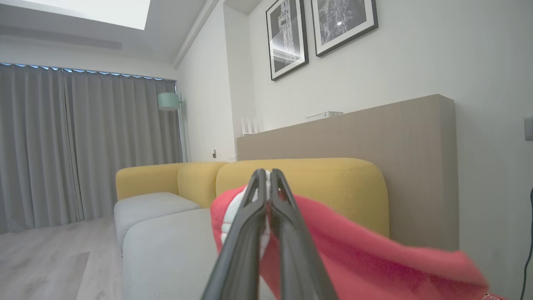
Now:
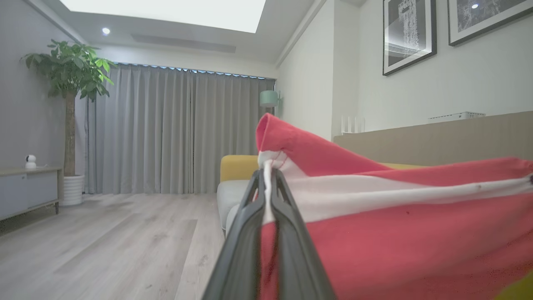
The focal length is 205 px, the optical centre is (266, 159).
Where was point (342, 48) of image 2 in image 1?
[235, 54]
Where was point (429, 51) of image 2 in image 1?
[303, 60]
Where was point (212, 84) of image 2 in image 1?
[95, 86]
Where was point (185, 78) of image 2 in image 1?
[56, 79]
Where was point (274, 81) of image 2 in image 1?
[173, 82]
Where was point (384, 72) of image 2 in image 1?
[272, 77]
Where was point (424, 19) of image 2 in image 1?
[297, 33]
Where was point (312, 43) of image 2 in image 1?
[207, 46]
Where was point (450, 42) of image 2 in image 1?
[317, 53]
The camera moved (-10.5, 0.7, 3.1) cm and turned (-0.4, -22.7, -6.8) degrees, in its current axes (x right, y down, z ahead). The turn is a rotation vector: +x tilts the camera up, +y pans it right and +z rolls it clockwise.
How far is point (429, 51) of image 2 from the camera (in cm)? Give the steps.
Same point in image 1: (303, 60)
Lens distortion: too large to triangulate
Estimated depth ≈ 121.6 cm
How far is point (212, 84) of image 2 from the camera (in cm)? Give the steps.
Same point in image 1: (95, 86)
Lens distortion: too large to triangulate
Estimated depth ≈ 340.9 cm
